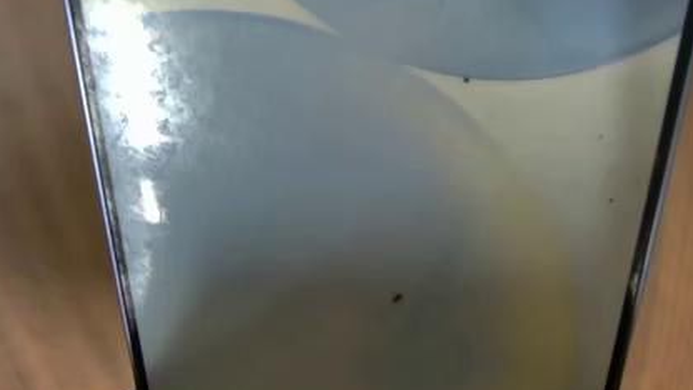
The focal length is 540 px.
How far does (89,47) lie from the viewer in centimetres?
6.9

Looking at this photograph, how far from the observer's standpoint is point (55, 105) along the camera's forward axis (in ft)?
0.378

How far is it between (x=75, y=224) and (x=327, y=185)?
0.078 meters

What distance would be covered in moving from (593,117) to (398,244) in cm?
2.9

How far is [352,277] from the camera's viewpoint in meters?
0.074

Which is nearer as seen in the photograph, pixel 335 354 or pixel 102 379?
pixel 335 354

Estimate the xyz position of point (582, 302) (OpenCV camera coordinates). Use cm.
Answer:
(3.3, 1.5, 7.2)

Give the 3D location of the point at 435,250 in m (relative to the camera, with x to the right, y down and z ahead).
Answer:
(0.012, 0.008, 0.072)

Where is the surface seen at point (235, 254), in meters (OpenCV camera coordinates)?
(-0.015, 0.008, 0.074)

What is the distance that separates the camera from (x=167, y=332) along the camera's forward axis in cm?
7.9

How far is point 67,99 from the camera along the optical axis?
0.377 feet

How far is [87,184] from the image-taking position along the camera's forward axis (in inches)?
4.76

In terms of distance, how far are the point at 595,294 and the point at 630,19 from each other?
0.117 ft

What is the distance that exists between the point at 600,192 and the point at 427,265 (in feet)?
0.081

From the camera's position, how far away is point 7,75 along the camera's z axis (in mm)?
113

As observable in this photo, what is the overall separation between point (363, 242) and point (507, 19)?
33 millimetres

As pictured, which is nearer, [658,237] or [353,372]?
[353,372]

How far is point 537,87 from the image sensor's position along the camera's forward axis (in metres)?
0.065

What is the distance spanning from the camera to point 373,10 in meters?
0.065

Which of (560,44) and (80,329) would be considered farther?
(80,329)

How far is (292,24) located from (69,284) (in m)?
0.094
